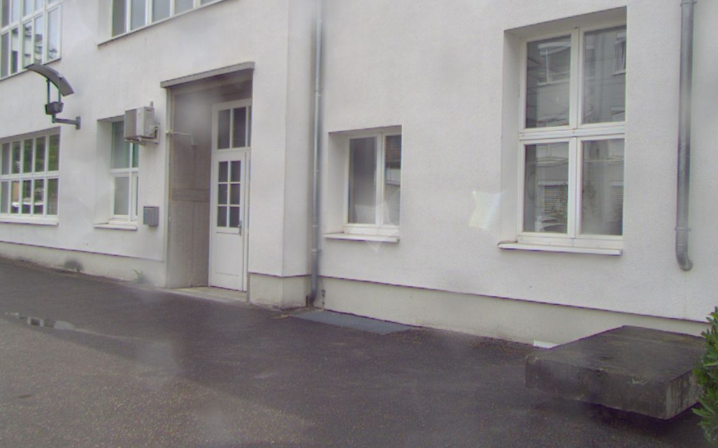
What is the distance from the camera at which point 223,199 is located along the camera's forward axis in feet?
38.6

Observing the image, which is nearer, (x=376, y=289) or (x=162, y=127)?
(x=376, y=289)

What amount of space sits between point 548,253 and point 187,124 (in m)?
6.97

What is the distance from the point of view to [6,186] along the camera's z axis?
17.4 m

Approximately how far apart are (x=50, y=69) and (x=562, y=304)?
1228cm

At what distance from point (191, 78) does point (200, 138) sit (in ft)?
4.45

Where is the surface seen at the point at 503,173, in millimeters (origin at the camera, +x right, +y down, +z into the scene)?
(1677, -574, 8107)

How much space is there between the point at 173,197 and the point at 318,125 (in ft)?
11.2

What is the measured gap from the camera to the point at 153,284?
11626 millimetres

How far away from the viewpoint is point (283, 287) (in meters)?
9.71

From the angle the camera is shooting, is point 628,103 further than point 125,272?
No

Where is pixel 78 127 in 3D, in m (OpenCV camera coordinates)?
(-5.95, -1.96, 13.73)

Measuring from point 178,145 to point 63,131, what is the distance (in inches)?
167

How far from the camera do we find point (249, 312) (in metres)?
9.84

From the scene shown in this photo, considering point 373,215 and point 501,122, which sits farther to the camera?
point 373,215

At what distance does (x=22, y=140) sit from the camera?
671 inches

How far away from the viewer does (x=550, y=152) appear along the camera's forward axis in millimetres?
8050

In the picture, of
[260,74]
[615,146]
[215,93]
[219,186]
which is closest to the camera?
[615,146]

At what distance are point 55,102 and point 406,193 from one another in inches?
338

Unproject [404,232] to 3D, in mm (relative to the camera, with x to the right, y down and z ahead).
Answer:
(566, 105, 8787)

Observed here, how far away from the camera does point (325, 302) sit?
9.81 meters

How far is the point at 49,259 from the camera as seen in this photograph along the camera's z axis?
14784 mm

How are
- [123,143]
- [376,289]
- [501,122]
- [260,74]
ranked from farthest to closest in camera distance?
[123,143]
[260,74]
[376,289]
[501,122]
